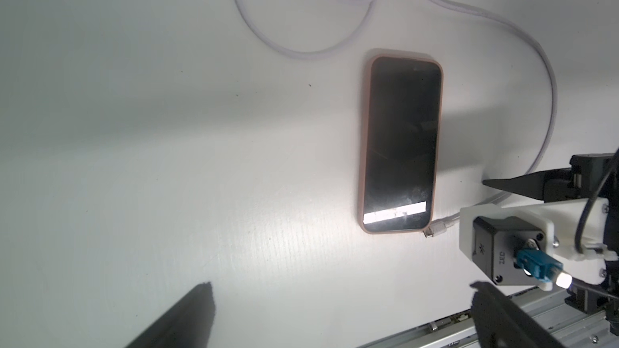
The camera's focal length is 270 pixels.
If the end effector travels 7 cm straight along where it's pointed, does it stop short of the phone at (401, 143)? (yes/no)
yes
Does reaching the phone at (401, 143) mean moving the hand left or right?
Right, as far as I can tell.
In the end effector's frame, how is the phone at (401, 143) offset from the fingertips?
You'd move 5.4 cm to the right, 2.3 cm down and 15.3 cm forward.
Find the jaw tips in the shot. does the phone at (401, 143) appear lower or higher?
In the shot, the phone at (401, 143) appears higher than the jaw tips.
